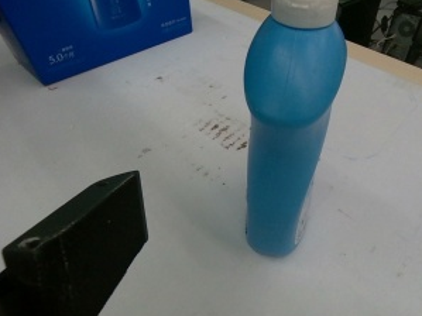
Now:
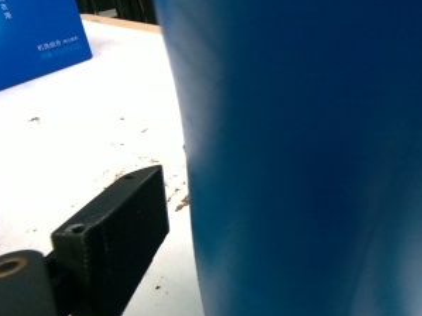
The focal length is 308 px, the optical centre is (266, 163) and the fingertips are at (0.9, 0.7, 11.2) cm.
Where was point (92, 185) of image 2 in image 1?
[193, 127]
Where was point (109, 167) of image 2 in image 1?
[202, 118]
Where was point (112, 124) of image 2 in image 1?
[204, 89]
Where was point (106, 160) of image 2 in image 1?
[200, 113]
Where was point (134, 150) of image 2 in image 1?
[217, 109]
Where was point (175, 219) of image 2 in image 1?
[236, 154]
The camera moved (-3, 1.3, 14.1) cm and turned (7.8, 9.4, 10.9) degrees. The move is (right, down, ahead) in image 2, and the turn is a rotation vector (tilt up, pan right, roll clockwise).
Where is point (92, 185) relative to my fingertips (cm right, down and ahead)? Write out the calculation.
In image 1: (193, 127)
Lens distortion: small
Corrected for the turn = (193, 127) rotated by (-7.8, -9.4, -10.9) degrees = (136, 188)
Parallax in x = 136 - 92 = 44 px
Pixels from centre = 136 - 266 = -130 px
Depth = (focal length * move right - pixels from centre * move ahead) / parallax = (308 * (-3) - (-130) * 14.1) / 44 = (-924 - (-1833)) / 44 = 909 / 44 = 20.7 cm
Right of the camera = (x - centre x) * depth / focal length = (92 - 266) * 20.7 / 308 = -11.7 cm
Down from the camera = (y - centre y) * depth / focal length = (185 - 163) * 20.7 / 308 = 1.5 cm
Offset = (right, down, depth) - fingertips = (-11.7, 1.5, 20.7) - (0.9, 0.7, 11.2) = (-12.6, 0.8, 9.5) cm
Between the fingers? no
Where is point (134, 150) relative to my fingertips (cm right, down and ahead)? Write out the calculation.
In image 1: (217, 109)
Lens distortion: small
Corrected for the turn = (217, 109) rotated by (-7.8, -9.4, -10.9) degrees = (159, 165)
Parallax in x = 159 - 134 = 25 px
Pixels from centre = 159 - 266 = -107 px
Depth = (focal length * move right - pixels from centre * move ahead) / parallax = (308 * (-3) - (-107) * 14.1) / 25 = (-924 - (-1508.7)) / 25 = 584.7 / 25 = 23.4 cm
Right of the camera = (x - centre x) * depth / focal length = (134 - 266) * 23.4 / 308 = -10.0 cm
Down from the camera = (y - centre y) * depth / focal length = (150 - 163) * 23.4 / 308 = -1.0 cm
Offset = (right, down, depth) - fingertips = (-10.0, -1.0, 23.4) - (0.9, 0.7, 11.2) = (-10.9, -1.7, 12.2) cm
Between the fingers? no
